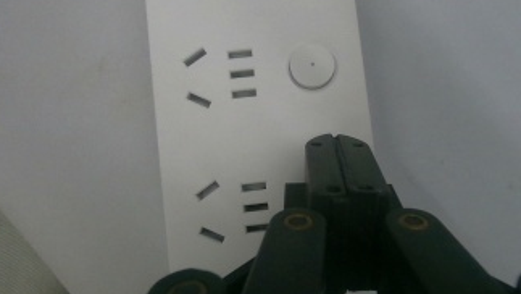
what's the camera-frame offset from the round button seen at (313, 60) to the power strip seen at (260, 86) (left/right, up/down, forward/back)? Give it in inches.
left by 0.6 / down by 0.3 / forward by 0.0
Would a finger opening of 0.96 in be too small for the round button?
No.
